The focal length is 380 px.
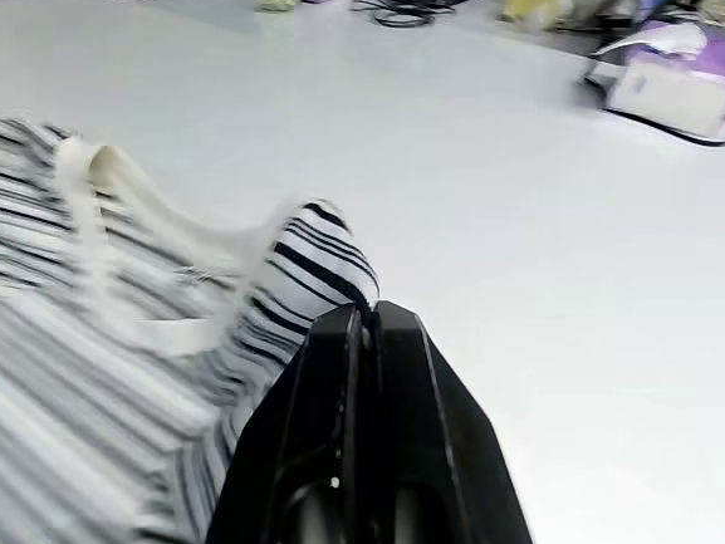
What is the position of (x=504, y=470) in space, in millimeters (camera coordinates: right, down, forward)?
(21, 30, 56)

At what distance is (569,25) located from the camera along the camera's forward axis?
60.3 centimetres

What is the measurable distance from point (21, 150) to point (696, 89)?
56.3cm

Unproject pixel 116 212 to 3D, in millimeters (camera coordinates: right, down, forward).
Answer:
(-138, -33, 221)

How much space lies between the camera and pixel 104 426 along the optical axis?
153 millimetres

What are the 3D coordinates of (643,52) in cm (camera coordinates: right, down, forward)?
(28.4, -22.2, 38.5)

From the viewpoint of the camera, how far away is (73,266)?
0.21m

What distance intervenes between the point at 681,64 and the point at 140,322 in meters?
0.51

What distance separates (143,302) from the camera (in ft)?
0.63

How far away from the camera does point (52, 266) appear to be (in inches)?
8.11

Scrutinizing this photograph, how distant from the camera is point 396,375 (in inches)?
2.59

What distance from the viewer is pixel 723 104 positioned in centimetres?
35.9

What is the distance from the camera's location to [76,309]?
0.19 meters

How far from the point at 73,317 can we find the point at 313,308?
14.6cm

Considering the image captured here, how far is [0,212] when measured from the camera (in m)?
0.22

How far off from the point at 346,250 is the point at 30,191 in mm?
232
